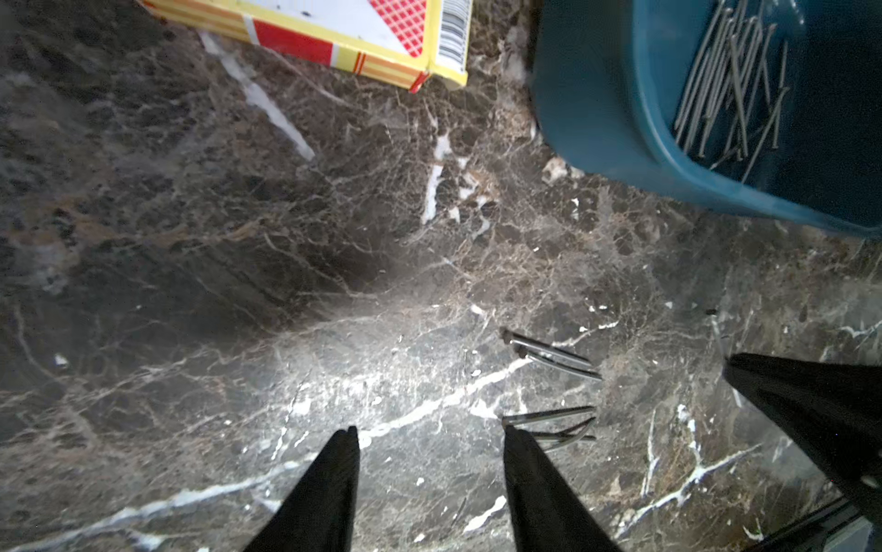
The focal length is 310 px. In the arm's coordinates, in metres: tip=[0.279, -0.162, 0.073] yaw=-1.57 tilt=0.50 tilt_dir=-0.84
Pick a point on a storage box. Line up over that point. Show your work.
Storage box: pixel (393, 41)
Spot straight below the gripper: (387, 363)
Offset right in the image: about -0.001 m
Offset up in the image: about 0.123 m
Image right, in the arm's axes = (cos(yaw), sin(yaw)) = (cos(-1.57), sin(-1.57)) = (0.001, -1.000)
Image up, in the arm's axes = (-sin(yaw), cos(yaw)) = (1.000, 0.001)
Move = offset right * image right + offset up * image up = -0.001 * (0.001, -1.000) + 0.123 * (1.000, 0.001) = (0.123, 0.001) m
Goal = tip + move = (0.279, -0.162) + (0.123, 0.001) = (0.402, -0.161) m
Distance to move = sqrt(0.123^2 + 0.001^2) = 0.123 m
Lined up to begin with (within 0.02 m)? 0.123 >= 0.02, so no
